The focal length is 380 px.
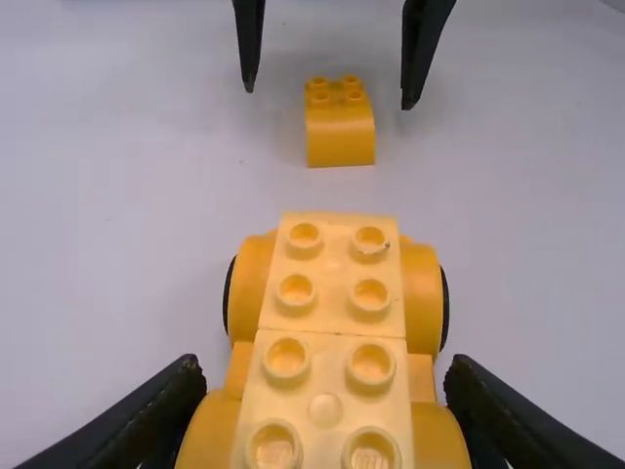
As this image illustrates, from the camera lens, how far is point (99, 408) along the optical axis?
10.7 cm

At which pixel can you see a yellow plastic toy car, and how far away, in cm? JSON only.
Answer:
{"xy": [334, 269], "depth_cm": 9.0}

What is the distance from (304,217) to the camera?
0.100m

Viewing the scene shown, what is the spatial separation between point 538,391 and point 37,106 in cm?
28.4

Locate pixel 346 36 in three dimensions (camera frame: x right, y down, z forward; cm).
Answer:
(2.0, -15.6, 29.4)

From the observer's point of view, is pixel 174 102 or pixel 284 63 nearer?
pixel 174 102

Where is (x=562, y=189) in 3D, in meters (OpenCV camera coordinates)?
(0.110, -0.022, 0.172)

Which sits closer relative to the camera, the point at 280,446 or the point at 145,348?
the point at 280,446

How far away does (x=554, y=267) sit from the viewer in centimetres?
14.1

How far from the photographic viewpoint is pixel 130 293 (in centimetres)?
13.3

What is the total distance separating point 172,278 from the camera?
0.452 ft

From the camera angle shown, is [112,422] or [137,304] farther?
[137,304]

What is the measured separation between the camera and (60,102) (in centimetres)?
22.6

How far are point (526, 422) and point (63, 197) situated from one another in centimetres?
18.9

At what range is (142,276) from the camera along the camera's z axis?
0.139 meters

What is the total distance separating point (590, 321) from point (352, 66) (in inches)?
8.12

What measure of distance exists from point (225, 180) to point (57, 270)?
7.5 cm

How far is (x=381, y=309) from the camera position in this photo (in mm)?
80
